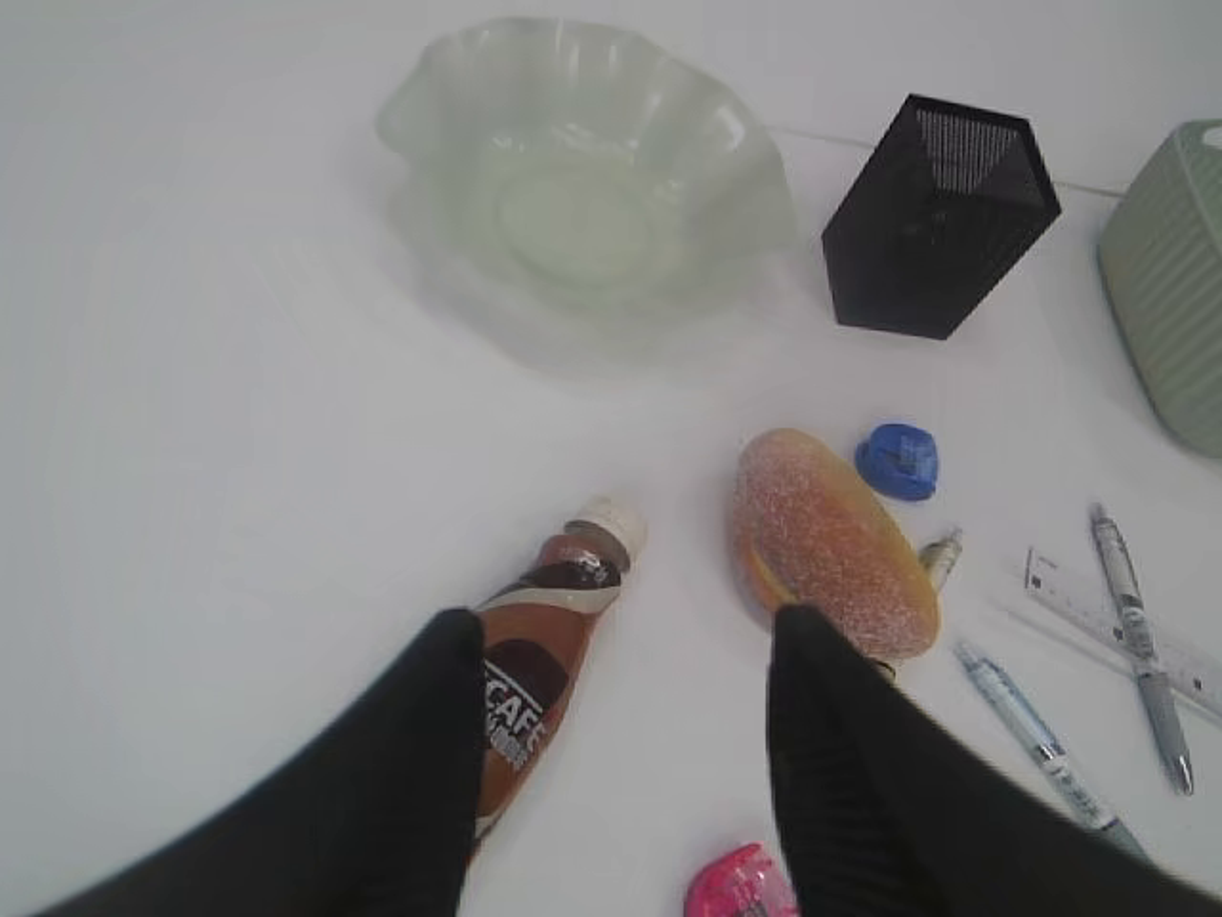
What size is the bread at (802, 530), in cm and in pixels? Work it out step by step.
Physical span ≈ 10.9 cm
Opposite edges: (743, 453), (900, 658)
Apparent span = √((900 - 743)² + (658 - 453)²) = 258 px
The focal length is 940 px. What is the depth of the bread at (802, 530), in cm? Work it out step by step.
Depth = focal length × physical span / apparent span = 940 × 10.9 / 258 = 39.7 cm
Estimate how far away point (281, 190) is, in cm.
48.9
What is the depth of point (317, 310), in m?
0.454
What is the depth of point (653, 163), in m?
0.556
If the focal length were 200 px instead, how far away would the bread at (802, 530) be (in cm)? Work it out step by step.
Depth = focal length × physical span / apparent span = 200 × 10.9 / 258 = 8.4 cm
